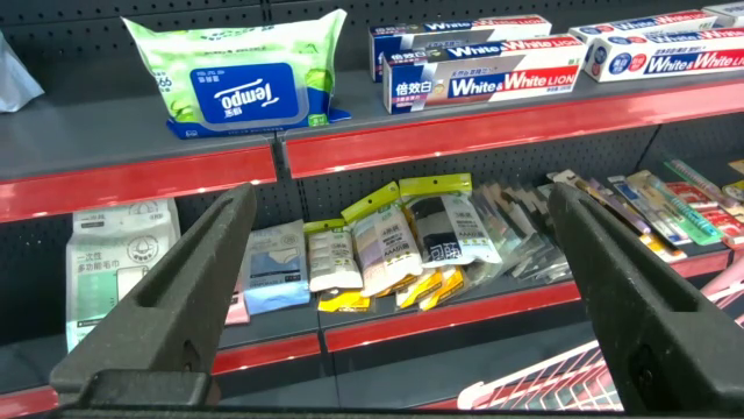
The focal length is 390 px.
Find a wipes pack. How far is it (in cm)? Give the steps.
Location: (238, 76)
Endpoints: (234, 28), (238, 133)
Apparent span = √((238 − 234)² + (133 − 28)²) = 105 px
Actual span ≈ 10.1 cm
Depth = focal length × actual span / apparent span = 390 × 10.1 / 105 = 37.5 cm
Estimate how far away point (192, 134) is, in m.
0.409
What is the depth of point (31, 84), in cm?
48.3
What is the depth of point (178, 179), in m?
0.402
